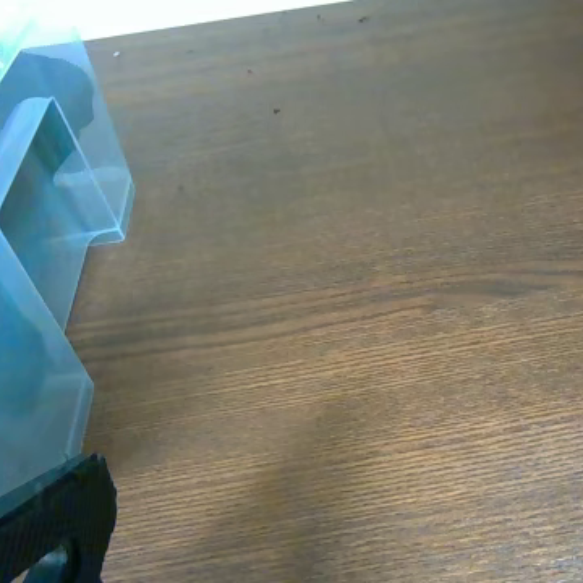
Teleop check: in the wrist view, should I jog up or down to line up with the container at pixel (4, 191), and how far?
Up: 2.3 centimetres
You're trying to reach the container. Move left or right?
Left
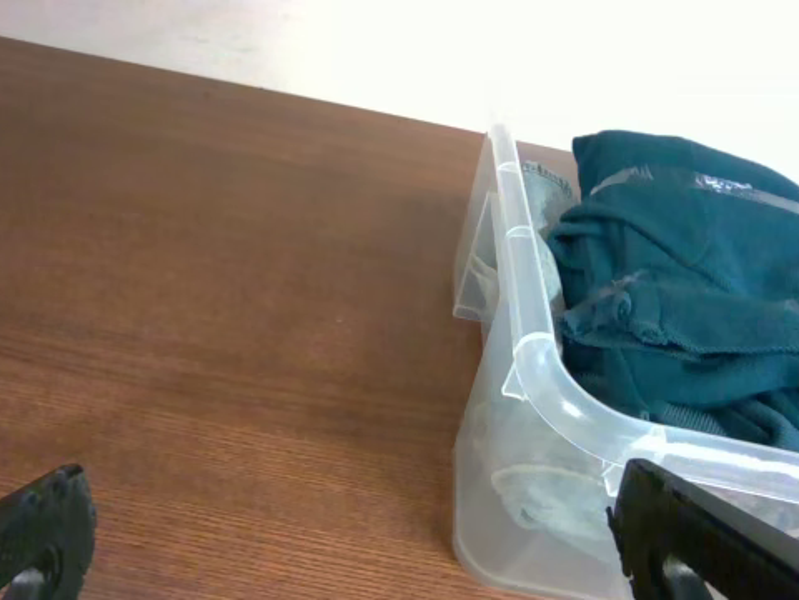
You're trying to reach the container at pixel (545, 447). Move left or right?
Right
